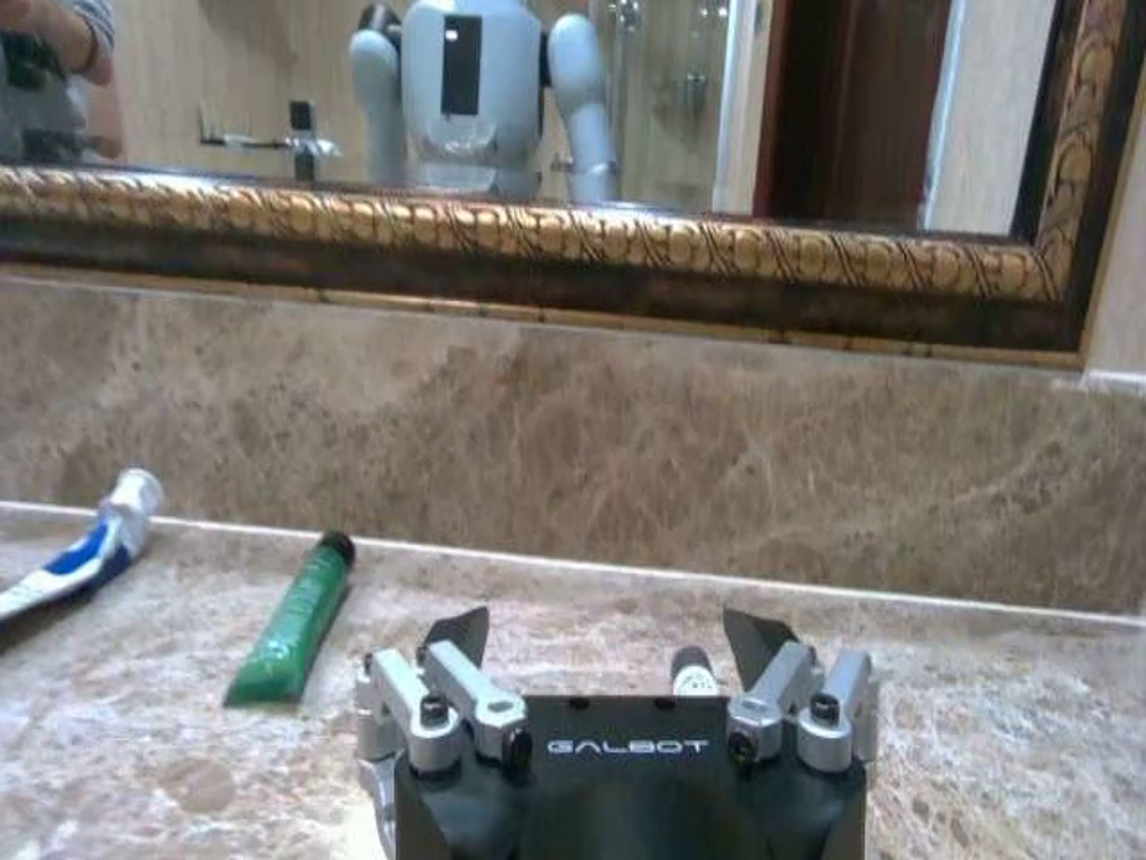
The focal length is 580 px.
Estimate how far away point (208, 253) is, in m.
0.379
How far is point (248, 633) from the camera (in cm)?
31.6
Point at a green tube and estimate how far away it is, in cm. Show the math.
Pixel: (273, 676)
Opposite edges: (275, 614), (321, 641)
Apparent size = sqrt((321 - 275)^2 + (641 - 614)^2) = 53 px
True size ≈ 2.6 cm
Depth = focal length * true size / apparent size = 580 * 2.6 / 53 = 28.5 cm
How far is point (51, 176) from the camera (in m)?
0.366
